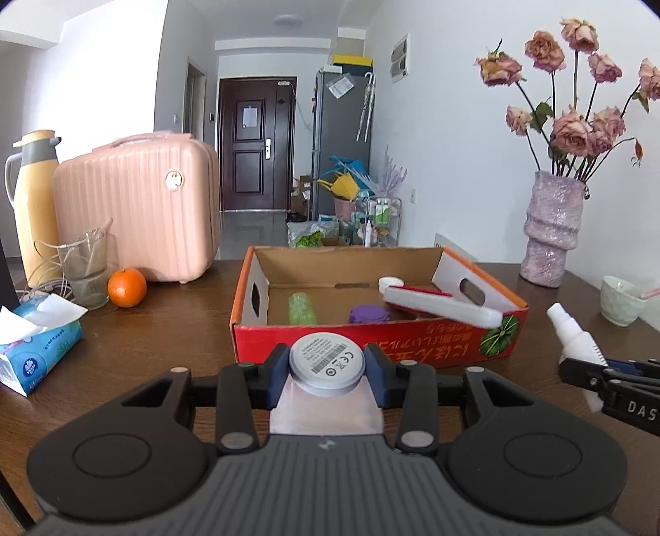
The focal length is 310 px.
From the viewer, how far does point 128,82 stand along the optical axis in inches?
74.05

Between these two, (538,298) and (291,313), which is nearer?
(291,313)

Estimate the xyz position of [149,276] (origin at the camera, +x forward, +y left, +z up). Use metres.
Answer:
(0.456, 0.301, -0.002)

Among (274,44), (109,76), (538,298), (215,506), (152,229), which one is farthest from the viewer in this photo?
(274,44)

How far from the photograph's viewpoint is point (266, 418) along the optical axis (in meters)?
0.24

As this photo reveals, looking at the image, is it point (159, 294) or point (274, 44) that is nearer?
point (159, 294)

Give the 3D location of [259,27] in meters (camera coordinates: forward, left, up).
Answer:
(3.018, 0.908, 3.247)

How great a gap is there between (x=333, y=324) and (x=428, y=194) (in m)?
1.48

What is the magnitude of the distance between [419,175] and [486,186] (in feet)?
2.37

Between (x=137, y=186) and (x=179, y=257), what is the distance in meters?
0.13

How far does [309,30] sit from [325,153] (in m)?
2.08

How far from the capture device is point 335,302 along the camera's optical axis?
0.46 metres

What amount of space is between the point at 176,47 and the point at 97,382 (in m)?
3.28

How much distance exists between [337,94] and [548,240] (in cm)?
272.2

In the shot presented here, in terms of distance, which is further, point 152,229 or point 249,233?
point 249,233

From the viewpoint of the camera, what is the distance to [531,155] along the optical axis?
81.9 centimetres

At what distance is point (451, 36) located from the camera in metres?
1.16

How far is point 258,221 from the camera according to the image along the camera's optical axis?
13.466 feet

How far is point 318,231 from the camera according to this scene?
2.75m

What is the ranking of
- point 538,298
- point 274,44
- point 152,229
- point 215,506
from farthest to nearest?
point 274,44, point 538,298, point 152,229, point 215,506

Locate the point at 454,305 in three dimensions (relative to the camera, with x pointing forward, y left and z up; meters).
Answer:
(0.272, -0.118, -0.029)

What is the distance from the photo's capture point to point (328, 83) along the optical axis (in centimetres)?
257.2

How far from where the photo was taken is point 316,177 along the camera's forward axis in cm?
291.9
